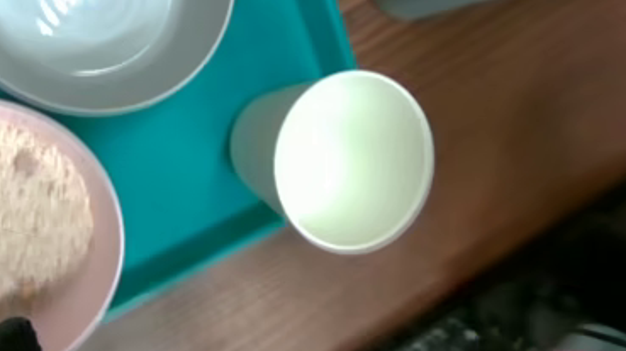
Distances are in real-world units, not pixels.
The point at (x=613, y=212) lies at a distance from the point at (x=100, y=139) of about 35.8cm.
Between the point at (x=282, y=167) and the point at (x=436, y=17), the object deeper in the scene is the point at (x=436, y=17).
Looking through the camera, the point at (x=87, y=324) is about 23.3cm away.
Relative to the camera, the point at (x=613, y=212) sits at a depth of 41.8cm.
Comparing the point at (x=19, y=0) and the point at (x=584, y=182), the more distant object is the point at (x=584, y=182).
